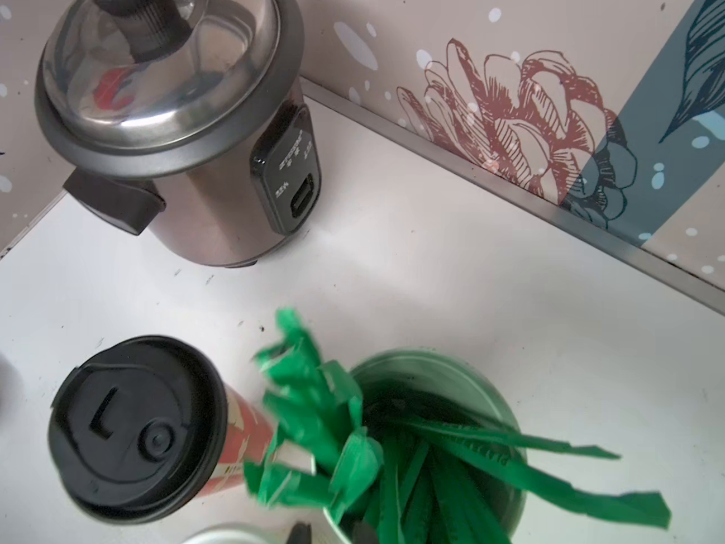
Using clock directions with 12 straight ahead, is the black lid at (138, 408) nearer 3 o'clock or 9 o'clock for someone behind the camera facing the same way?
9 o'clock
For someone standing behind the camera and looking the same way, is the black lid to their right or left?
left
